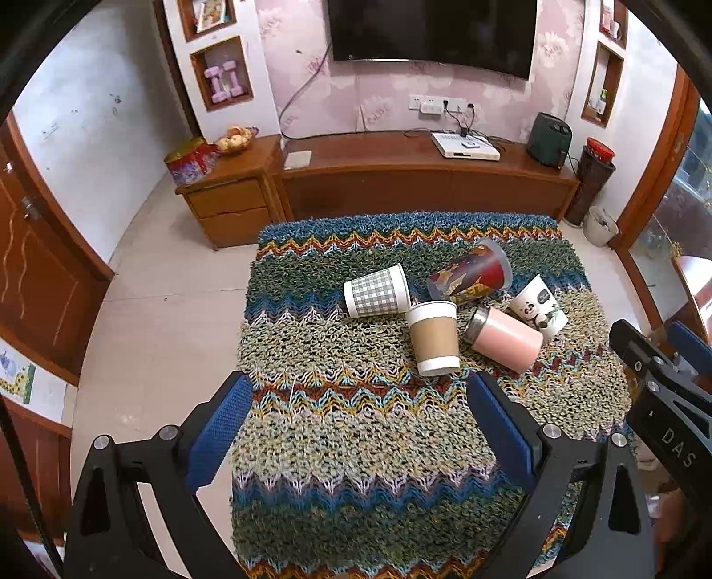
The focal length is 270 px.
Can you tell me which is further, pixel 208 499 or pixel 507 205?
pixel 507 205

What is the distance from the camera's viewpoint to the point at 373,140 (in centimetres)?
130.3

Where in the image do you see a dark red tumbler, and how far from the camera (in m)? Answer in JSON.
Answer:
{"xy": [471, 276], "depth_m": 0.359}

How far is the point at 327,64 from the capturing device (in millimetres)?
1006

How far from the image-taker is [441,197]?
130.4cm

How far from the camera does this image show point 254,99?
1.060 meters

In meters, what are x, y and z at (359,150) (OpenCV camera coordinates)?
(0.011, -0.746, 1.246)

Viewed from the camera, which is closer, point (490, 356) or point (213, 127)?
point (490, 356)

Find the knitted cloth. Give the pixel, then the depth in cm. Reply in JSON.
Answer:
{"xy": [356, 445], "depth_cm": 31.0}

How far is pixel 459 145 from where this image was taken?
117.2 centimetres

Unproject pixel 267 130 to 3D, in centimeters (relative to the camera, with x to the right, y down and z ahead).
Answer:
(-48.6, -90.2, 122.5)

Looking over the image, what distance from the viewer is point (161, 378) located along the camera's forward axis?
1.026 meters

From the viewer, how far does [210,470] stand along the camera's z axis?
6.8cm

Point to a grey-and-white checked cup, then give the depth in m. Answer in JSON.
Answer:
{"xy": [377, 292], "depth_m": 0.362}

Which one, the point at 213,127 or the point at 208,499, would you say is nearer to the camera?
the point at 208,499

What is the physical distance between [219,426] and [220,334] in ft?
3.972

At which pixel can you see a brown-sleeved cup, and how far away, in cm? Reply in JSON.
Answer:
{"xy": [434, 338], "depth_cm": 31.8}

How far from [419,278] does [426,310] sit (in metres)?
0.119

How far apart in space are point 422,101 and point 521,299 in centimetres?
137.7

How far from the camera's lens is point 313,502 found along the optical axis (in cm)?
27.1

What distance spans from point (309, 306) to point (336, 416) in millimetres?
175
